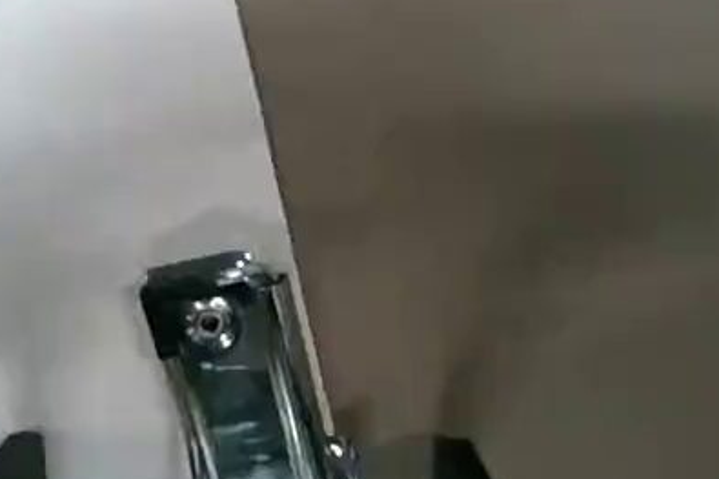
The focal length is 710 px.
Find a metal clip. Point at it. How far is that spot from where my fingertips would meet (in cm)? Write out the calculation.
Where the fingertips would meet: at (244, 452), depth ≈ 15.6 cm
Metal clip: at (244, 452), depth ≈ 13.8 cm
Forward = object depth - fingertip depth = 13.8 - 15.6 = -1.8 cm
Right of the fingertips ≈ 0.1 cm
Down from the fingertips ≈ -0.6 cm
Straight-line distance = √(forward² + right² + down²) = √((-1.8)² + 0.1² + (-0.6)²) = 1.9 cm
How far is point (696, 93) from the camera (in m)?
0.131
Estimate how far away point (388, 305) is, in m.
0.142
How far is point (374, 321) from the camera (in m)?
0.143
